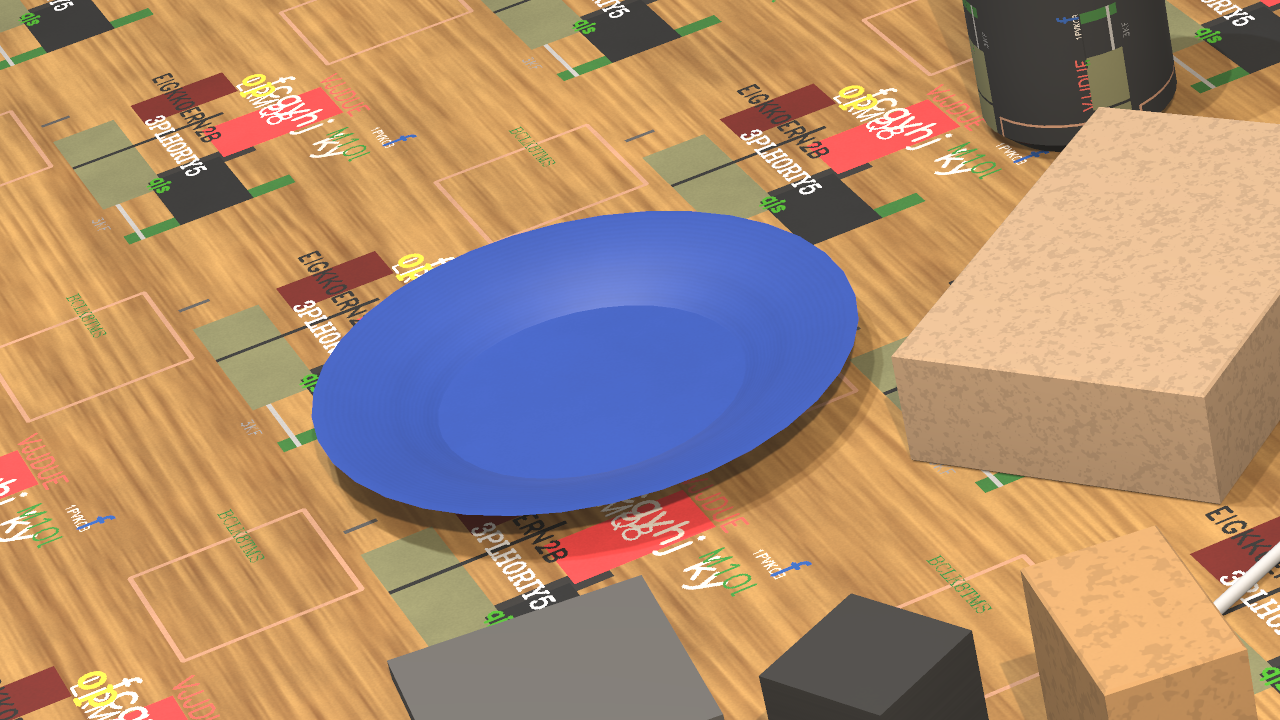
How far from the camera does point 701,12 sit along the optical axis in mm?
1620

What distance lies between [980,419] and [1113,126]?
0.14 m

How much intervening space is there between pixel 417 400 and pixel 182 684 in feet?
0.47

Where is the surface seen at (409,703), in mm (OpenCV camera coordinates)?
(-65, 97, 1276)

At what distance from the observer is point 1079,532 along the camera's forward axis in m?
1.30

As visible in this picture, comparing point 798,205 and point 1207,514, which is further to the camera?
point 798,205

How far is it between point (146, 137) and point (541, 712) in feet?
1.41

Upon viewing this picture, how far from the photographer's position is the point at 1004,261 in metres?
1.36

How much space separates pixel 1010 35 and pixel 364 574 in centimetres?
28.7

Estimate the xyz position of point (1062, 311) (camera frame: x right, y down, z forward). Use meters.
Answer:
(0.125, -0.014, 1.326)

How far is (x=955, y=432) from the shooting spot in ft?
4.36

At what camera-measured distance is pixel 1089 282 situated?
133.7cm

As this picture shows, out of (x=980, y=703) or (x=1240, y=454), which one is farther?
(x=1240, y=454)

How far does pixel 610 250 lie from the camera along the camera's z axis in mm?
1461

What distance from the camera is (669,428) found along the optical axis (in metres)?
1.38

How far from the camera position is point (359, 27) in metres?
1.66

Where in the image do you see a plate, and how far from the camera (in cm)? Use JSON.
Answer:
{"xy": [584, 363], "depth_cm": 142.1}

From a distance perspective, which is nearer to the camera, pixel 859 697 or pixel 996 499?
pixel 859 697
